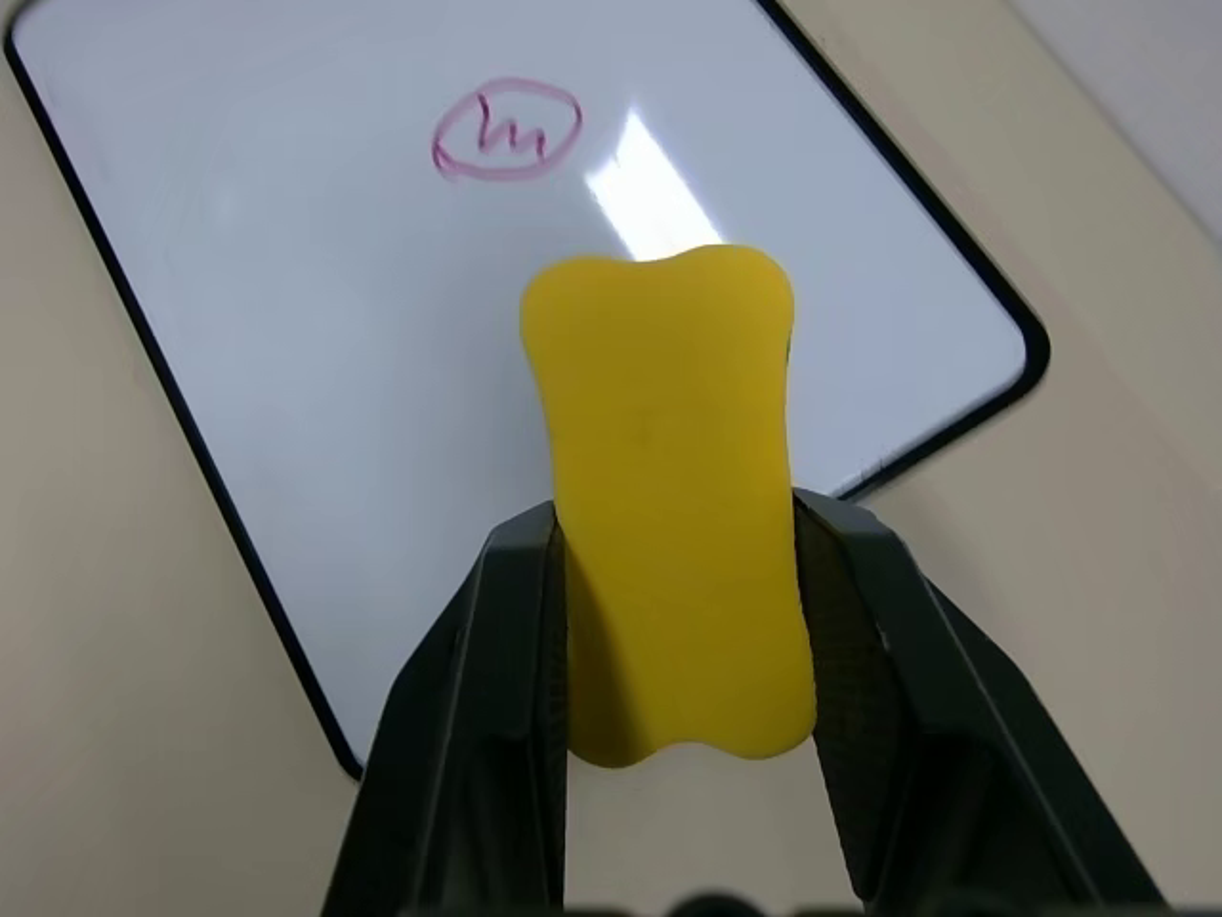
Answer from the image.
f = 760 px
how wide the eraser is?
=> 2.8 centimeters
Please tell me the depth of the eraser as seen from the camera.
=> 9.1 centimeters
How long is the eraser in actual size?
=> 5.9 centimeters
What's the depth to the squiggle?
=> 19.8 centimeters
